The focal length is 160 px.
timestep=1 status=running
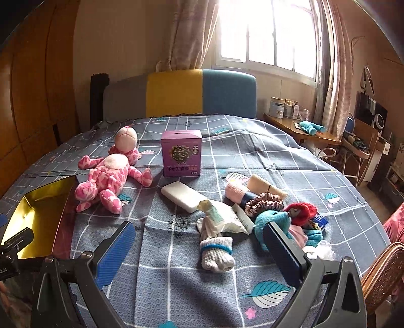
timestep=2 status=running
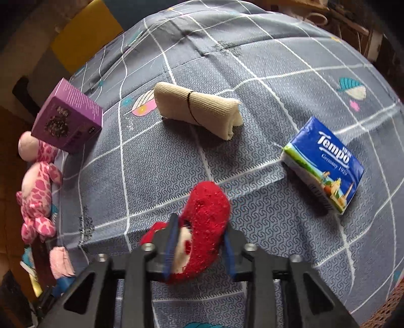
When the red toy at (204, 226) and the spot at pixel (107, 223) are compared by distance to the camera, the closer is the red toy at (204, 226).
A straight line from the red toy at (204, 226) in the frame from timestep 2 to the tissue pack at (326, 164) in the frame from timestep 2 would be 4.1 in long.
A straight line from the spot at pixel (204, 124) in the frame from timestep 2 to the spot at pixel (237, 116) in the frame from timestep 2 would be 1.3 in long.
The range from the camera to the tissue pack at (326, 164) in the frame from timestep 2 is 3.6 in.
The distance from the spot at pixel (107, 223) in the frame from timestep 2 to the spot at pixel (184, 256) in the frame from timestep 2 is 5.2 in.
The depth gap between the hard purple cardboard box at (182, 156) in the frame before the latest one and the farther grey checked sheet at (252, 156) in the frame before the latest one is 5.6 in.
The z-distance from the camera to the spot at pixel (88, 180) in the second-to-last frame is 11.4 in.
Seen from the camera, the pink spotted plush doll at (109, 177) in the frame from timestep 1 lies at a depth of 12.3 in.
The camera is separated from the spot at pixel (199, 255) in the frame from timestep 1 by 9.5 in.
